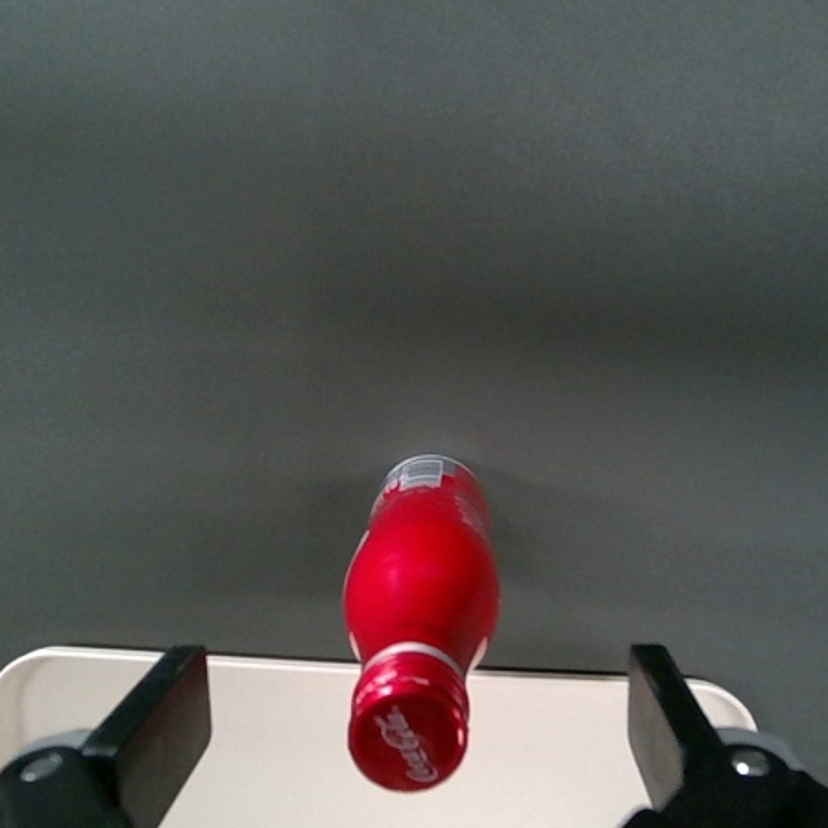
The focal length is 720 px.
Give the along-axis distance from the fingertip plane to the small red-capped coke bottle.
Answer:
approx. 1.9 inches
